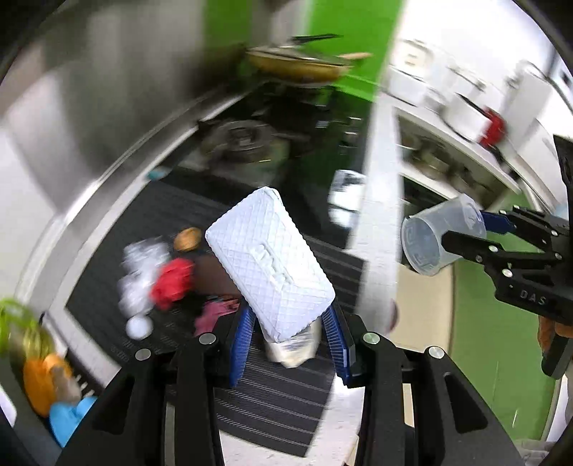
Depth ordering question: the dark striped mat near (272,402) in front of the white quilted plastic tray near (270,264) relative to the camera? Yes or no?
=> No
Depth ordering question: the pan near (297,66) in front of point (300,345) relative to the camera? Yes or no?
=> No
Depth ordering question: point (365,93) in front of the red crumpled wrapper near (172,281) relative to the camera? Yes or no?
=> No
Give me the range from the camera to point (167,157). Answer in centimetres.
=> 40 centimetres
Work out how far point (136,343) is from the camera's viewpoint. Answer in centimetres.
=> 22 centimetres
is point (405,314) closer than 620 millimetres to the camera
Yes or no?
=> No
